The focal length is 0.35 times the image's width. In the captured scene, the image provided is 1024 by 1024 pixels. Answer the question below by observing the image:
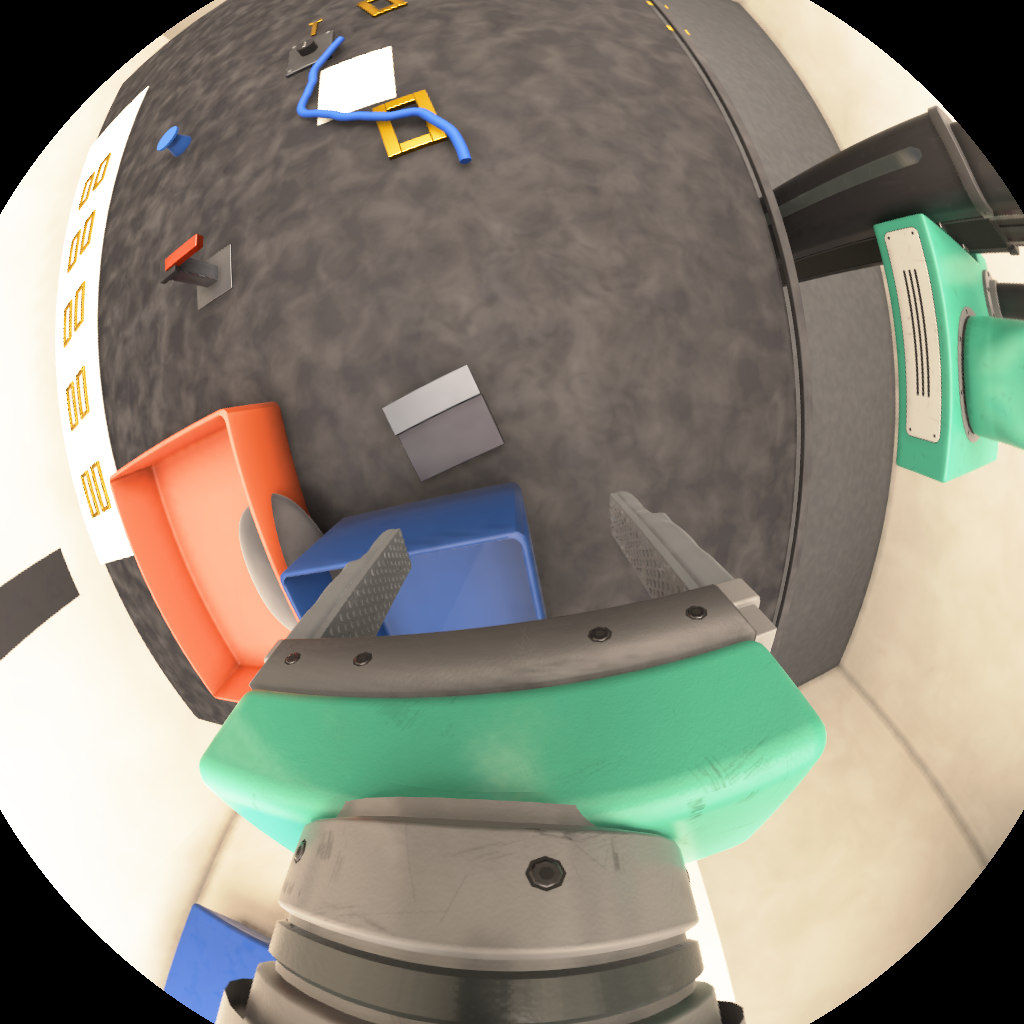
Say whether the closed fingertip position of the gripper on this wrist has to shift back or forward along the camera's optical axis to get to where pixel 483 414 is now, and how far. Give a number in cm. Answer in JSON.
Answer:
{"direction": "forward", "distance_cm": 13.3}

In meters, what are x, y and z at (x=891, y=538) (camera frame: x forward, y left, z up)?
(1.138, -2.051, -0.143)

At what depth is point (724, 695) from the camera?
43mm

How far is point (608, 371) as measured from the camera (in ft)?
1.029

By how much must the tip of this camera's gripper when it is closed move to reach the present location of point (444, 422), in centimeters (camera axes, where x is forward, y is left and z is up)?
(13.5, 6.0, 9.4)

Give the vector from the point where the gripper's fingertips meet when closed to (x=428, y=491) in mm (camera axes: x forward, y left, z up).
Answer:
(166, 81, 31)

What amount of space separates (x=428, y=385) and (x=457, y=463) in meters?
0.079

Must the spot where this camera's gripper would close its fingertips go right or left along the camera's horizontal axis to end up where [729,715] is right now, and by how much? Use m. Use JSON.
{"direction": "right", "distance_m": 0.035}

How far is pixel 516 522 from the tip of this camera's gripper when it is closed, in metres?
0.058

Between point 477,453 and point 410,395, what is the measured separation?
8.3cm

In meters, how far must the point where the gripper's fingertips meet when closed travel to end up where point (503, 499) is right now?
0.112

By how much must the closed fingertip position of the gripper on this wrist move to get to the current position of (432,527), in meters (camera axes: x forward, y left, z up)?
(0.080, 0.057, -0.001)

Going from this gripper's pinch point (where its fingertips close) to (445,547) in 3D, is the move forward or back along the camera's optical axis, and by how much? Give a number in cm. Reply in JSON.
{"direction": "forward", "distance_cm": 4.4}

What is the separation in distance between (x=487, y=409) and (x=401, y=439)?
87mm

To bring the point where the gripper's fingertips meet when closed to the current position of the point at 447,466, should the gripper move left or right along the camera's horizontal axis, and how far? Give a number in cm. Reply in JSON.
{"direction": "left", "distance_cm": 5.8}

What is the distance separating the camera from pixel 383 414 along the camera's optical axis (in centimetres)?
32.5

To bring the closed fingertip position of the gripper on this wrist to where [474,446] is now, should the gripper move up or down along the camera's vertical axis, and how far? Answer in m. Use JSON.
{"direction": "up", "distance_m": 0.072}

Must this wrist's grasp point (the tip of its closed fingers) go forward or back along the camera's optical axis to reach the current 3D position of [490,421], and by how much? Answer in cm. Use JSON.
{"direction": "forward", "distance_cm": 13.5}

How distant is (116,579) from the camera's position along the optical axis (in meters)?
0.401

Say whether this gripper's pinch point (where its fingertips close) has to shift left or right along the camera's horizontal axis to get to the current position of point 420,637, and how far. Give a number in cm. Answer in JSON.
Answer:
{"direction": "left", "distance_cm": 1.7}
